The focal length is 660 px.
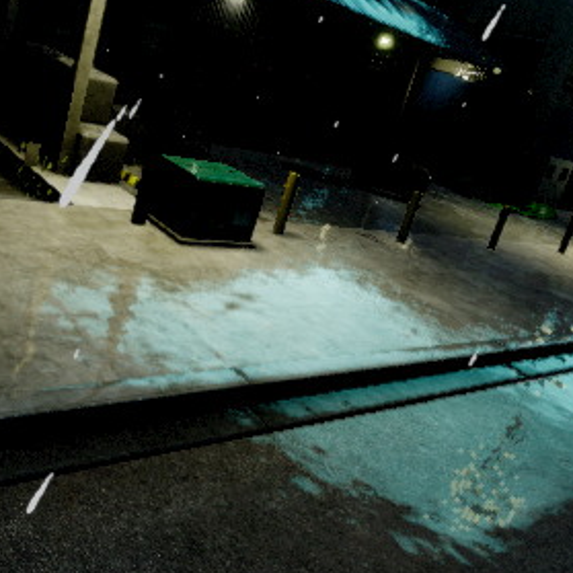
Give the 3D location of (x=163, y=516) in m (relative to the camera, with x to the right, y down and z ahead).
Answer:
(-0.90, 1.65, 4.90)

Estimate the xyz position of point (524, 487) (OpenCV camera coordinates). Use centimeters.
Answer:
(240, 200, 688)

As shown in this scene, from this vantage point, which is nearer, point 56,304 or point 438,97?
point 56,304

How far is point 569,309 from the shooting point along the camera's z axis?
13657 mm

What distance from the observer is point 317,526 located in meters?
5.32

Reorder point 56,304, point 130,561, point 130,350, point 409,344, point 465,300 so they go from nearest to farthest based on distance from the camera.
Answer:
point 130,561
point 130,350
point 56,304
point 409,344
point 465,300

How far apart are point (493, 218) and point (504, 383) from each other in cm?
1632

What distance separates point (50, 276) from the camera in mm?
7518

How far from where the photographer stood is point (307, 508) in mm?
5496

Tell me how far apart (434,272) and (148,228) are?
19.4 ft

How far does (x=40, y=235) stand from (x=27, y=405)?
4.07m

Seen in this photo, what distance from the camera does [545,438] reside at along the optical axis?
26.6 feet

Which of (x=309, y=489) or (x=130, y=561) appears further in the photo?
(x=309, y=489)

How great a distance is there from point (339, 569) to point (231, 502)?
3.13ft

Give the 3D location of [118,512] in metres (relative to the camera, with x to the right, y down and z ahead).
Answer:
(-1.21, 1.59, 4.79)

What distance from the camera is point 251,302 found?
8.63m

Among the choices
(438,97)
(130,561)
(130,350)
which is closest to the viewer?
(130,561)

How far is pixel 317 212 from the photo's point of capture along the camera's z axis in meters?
16.0

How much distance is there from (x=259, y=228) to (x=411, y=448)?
633 cm

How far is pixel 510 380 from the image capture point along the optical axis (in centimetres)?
941

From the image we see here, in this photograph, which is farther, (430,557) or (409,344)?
(409,344)

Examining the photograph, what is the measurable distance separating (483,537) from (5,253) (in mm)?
5938

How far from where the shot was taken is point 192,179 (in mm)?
9862
